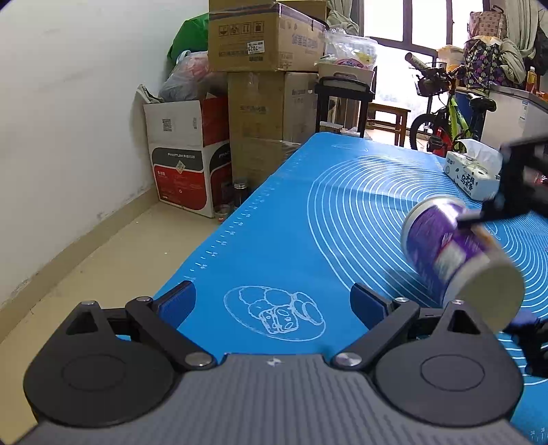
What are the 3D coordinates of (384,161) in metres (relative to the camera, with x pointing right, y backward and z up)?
(0.223, -0.480, 0.127)

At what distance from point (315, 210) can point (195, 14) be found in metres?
1.33

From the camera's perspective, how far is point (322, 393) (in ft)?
0.16

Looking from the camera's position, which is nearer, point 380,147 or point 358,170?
point 358,170

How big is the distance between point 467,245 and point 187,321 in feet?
0.68

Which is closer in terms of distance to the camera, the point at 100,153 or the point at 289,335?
the point at 289,335

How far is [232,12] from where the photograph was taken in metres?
0.57

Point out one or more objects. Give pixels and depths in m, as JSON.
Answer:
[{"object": "tissue pack", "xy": [474, 173], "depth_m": 0.345}, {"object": "baking mat", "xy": [291, 212], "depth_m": 0.310}, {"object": "cup", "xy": [459, 253], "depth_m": 0.135}]

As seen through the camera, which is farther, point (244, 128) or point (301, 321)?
point (244, 128)

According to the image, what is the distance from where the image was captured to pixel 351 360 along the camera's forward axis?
0.194 ft

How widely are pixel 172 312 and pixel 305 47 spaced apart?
3.035 ft

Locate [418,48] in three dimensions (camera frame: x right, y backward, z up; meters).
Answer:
(1.593, -2.002, 1.944)

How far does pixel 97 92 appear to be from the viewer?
0.70 meters

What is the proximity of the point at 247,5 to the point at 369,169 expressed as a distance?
610mm

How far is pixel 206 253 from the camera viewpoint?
245 mm

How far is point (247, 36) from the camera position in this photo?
1.992ft

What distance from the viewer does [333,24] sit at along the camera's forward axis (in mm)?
1287

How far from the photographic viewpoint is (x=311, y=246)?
25.6 centimetres
